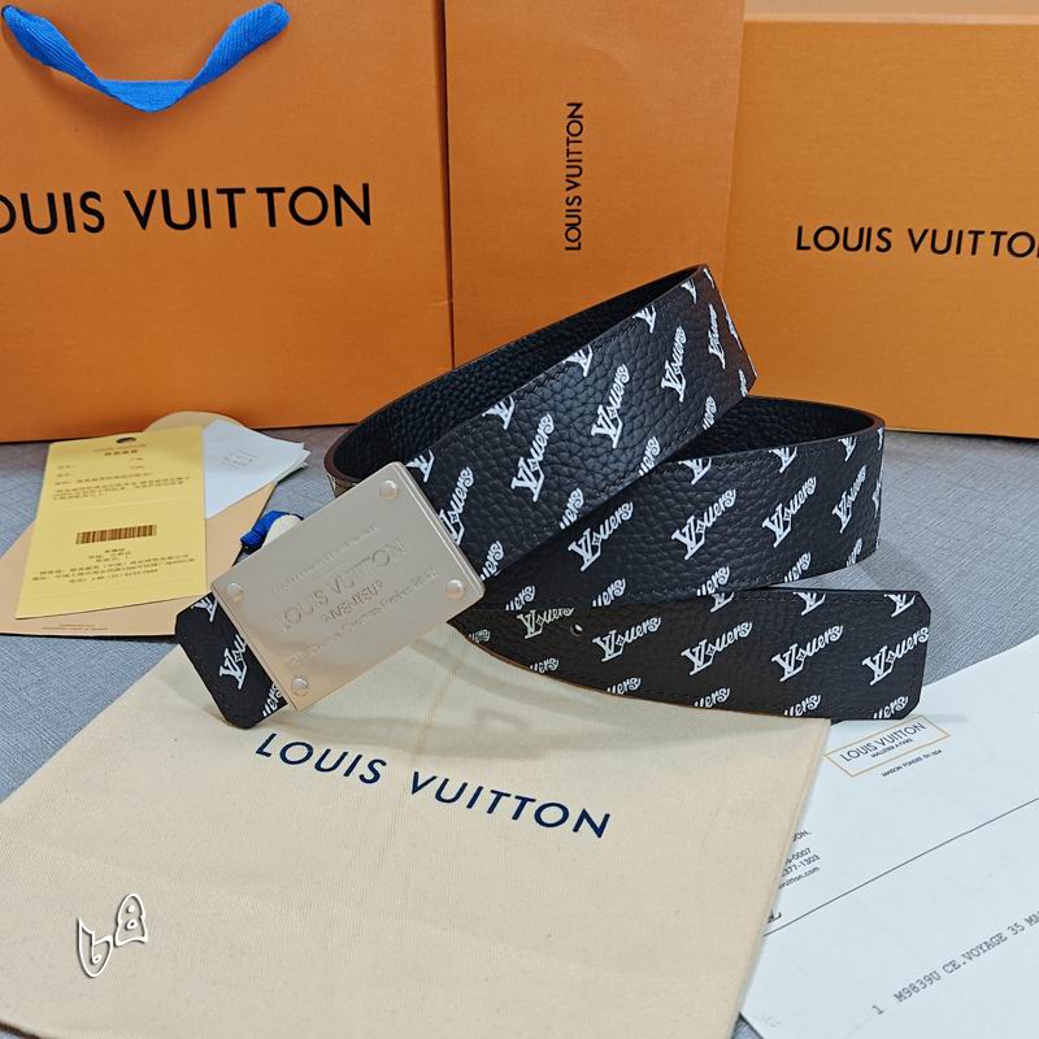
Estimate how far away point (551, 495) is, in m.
0.357
